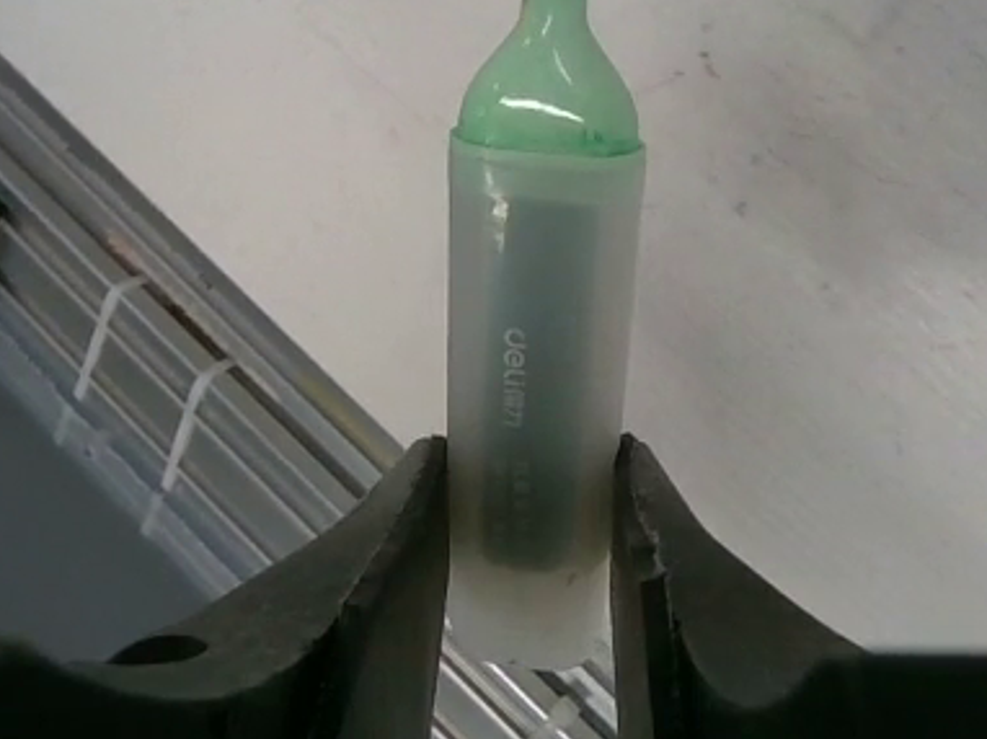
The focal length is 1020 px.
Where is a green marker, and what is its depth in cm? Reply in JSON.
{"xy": [543, 143], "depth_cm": 10.9}
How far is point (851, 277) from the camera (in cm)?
23.1
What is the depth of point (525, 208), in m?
0.113
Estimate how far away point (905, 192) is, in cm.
21.8
